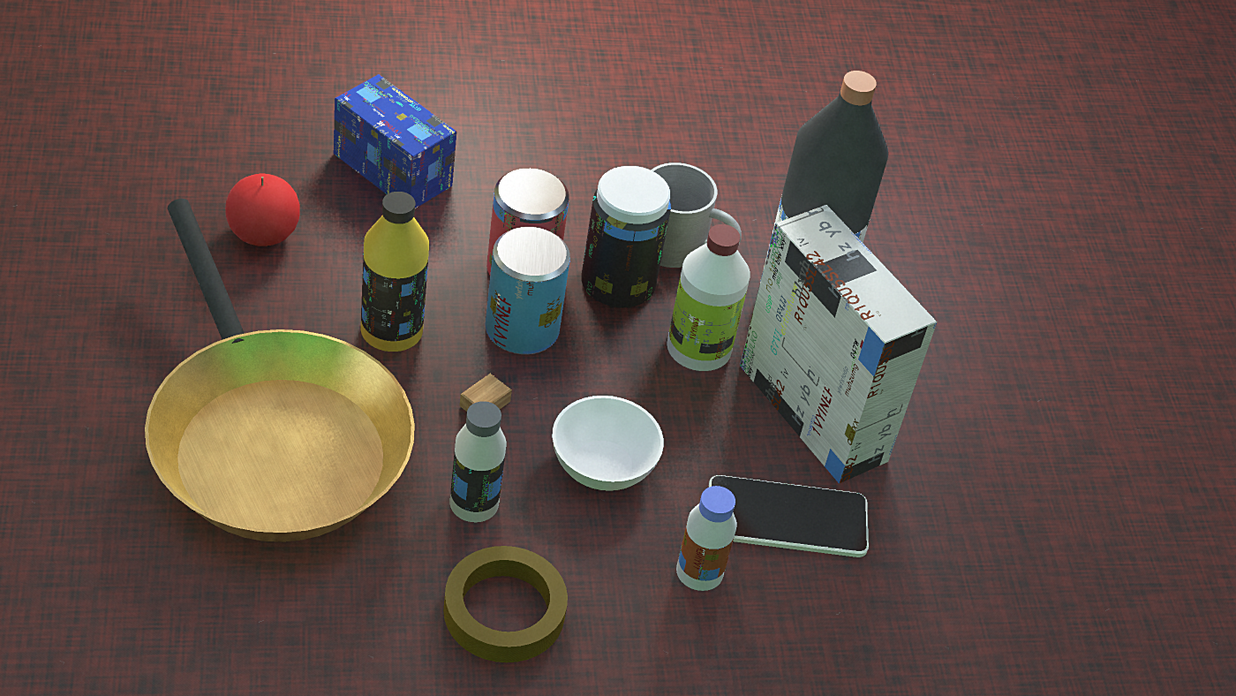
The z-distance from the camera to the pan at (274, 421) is 1.8 meters.
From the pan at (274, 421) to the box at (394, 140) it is 0.3 meters.
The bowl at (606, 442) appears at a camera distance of 1.9 meters.
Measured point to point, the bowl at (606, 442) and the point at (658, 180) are 0.3 meters apart.
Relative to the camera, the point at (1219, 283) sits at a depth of 2.1 meters.
